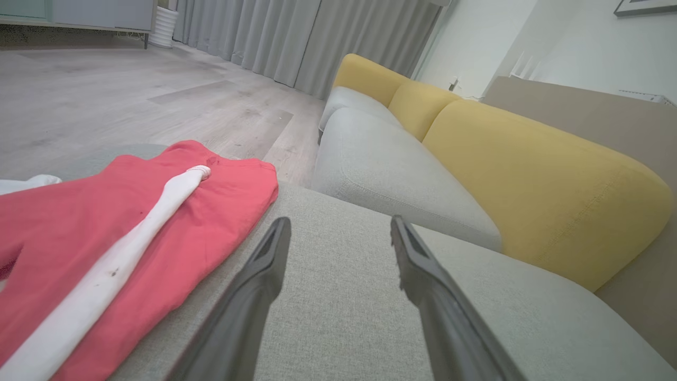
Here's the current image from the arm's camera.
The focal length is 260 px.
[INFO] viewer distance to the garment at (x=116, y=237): 19.3 cm
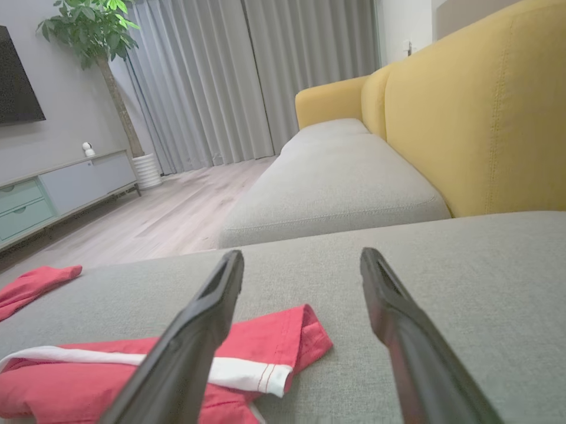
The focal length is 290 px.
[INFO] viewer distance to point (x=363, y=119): 252.9 cm
